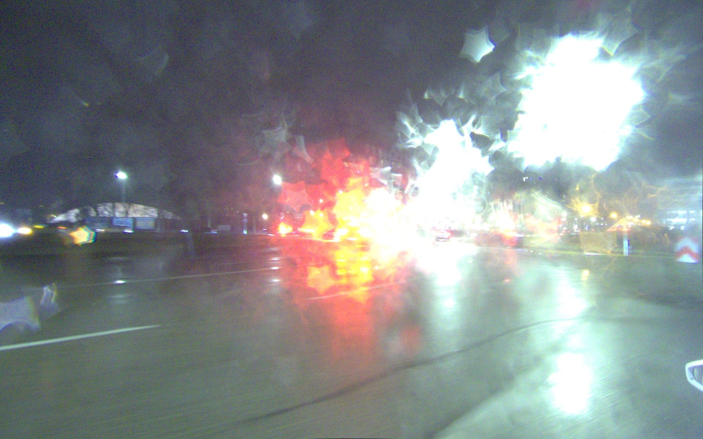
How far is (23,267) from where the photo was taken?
10.2 m

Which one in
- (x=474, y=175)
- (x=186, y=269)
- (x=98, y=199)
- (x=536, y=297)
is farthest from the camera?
(x=98, y=199)

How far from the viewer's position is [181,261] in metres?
12.3

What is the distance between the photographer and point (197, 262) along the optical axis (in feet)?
40.0

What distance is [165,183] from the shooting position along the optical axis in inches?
915

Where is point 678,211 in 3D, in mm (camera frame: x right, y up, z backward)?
(9845, 321, -10945)

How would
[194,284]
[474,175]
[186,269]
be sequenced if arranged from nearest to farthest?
[194,284] < [186,269] < [474,175]

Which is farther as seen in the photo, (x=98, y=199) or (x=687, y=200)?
(x=98, y=199)

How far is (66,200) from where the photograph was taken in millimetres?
25821

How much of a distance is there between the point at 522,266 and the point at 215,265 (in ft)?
34.6

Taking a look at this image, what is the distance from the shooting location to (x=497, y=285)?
345 inches

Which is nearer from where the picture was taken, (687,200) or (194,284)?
(194,284)

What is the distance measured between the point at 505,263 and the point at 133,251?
14.1 meters

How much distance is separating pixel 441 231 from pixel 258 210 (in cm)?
4069

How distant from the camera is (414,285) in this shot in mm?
8518

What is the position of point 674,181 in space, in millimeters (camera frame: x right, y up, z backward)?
(9802, 1203, -11042)

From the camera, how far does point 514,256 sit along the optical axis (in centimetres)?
1643

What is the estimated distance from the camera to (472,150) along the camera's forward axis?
148 ft

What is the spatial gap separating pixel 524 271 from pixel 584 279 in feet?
5.81

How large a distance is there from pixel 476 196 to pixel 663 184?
34952 millimetres

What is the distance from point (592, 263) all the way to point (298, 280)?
11341 millimetres

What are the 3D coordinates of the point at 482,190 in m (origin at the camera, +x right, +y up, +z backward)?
(16.11, 3.89, -45.48)

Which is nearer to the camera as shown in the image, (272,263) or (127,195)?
(272,263)
